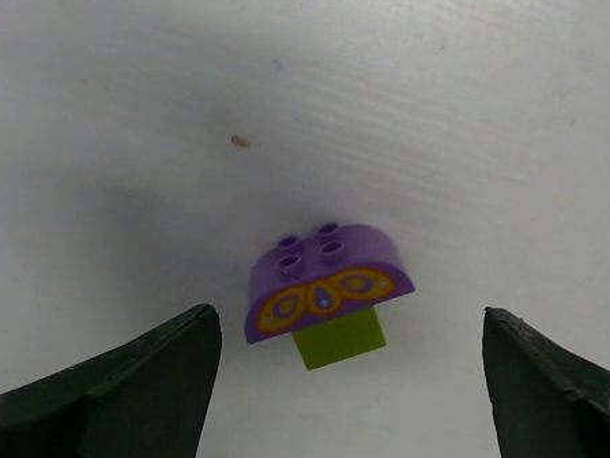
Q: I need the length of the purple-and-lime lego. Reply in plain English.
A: About 0.058 m.
